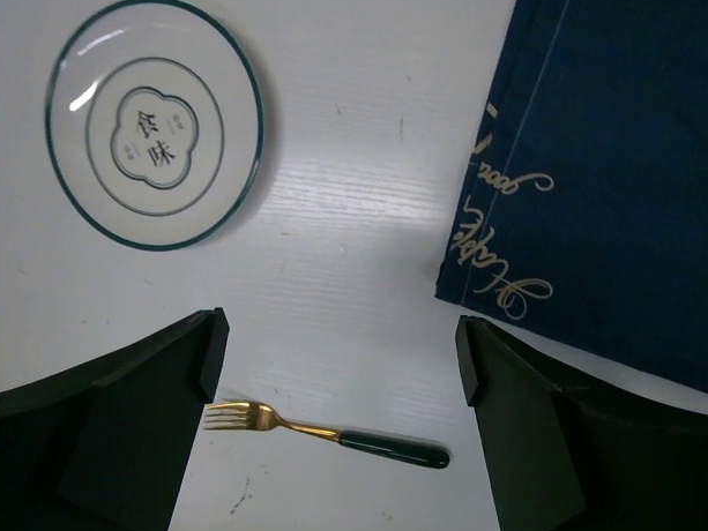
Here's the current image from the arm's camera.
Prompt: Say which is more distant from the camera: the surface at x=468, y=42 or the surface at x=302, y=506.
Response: The surface at x=302, y=506.

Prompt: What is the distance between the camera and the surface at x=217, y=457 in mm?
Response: 380 mm.

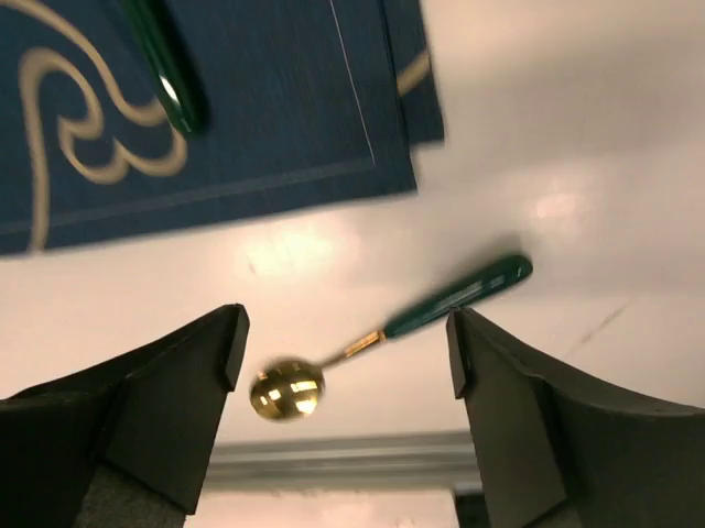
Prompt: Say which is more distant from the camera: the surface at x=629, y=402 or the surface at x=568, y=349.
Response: The surface at x=568, y=349.

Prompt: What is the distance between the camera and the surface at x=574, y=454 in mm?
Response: 66 mm.

